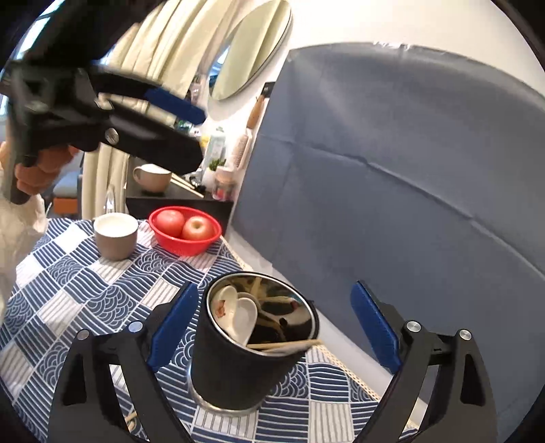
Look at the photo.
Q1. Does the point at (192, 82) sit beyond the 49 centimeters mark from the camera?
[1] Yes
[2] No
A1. 1

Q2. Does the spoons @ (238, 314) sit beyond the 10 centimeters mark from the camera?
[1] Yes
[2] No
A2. 1

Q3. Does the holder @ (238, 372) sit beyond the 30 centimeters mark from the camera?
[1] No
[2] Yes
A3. 1

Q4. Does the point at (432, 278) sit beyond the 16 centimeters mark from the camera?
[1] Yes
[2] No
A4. 1

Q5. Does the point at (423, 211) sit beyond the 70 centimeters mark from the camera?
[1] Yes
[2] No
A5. 2

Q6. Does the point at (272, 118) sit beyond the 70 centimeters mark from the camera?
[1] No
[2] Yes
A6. 1

